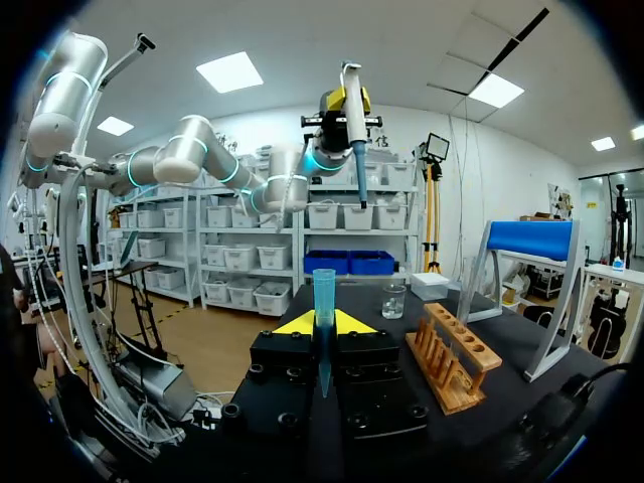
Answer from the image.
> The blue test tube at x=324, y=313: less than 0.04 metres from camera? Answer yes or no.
no
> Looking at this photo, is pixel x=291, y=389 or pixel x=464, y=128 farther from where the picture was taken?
It would be pixel x=464, y=128.
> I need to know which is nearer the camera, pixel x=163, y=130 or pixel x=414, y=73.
Closer: pixel x=414, y=73
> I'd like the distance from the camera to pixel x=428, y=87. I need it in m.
1.82 metres, roughly.
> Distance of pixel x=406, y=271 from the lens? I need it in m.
About 2.05 metres.
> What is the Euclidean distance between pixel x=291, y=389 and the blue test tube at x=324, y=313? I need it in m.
roughly 0.05 metres
